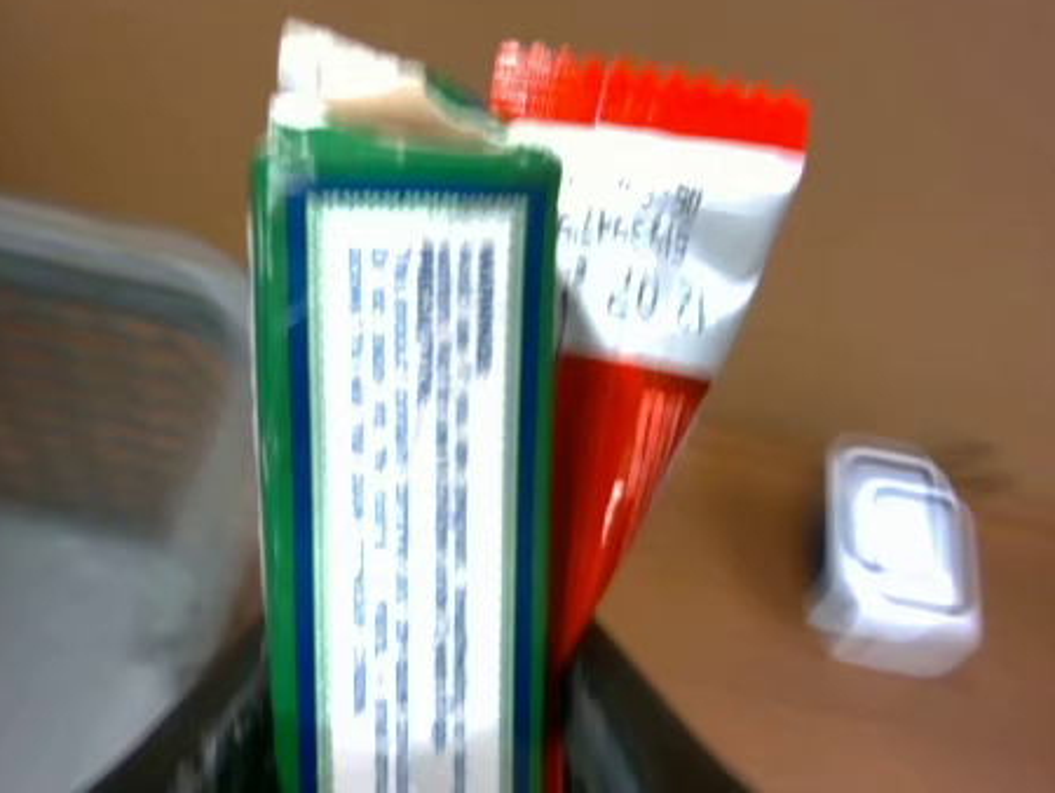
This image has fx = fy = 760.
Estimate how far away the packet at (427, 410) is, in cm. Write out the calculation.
Actual size ≈ 2.6 cm
Opposite edges: (257, 405), (549, 415)
Apparent size = √((549 - 257)² + (415 - 405)²) = 292 px
Distance = focal length × actual size / apparent size = 760 × 2.6 / 292 = 6.8 cm
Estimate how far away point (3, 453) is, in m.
0.473
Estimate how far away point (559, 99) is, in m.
0.077
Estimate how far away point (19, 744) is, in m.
0.438
